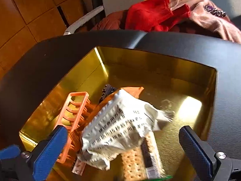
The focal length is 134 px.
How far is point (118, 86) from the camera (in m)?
0.280
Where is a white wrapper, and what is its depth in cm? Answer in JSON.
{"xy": [123, 125], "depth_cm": 12.4}
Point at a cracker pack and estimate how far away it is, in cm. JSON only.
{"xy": [138, 165], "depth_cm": 14.2}
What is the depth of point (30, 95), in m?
0.378
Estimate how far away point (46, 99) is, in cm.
23.8
